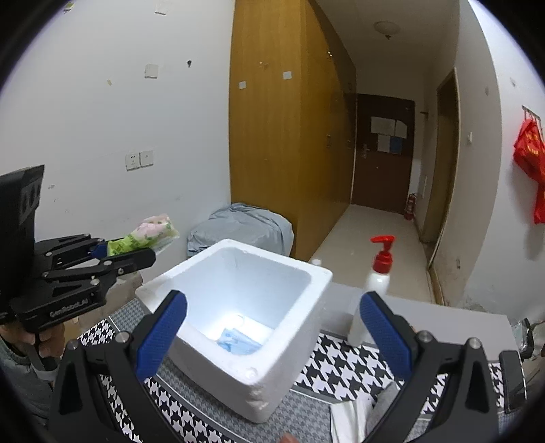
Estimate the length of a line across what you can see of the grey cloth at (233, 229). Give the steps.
Actual span ≈ 67.4 cm
Endpoints: (192, 229), (291, 229)
Span in the image = 291 - 192 = 99 px
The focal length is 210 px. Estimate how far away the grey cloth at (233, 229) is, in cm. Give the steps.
Depth = focal length · actual span / span in the image = 210 · 67.4 / 99 = 143.0 cm
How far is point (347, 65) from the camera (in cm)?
204.7
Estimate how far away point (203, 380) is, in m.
0.191
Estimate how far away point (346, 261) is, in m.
1.934
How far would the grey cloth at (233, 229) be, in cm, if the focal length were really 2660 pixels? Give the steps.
Depth = focal length · actual span / span in the image = 2660 · 67.4 / 99 = 1810.9 cm
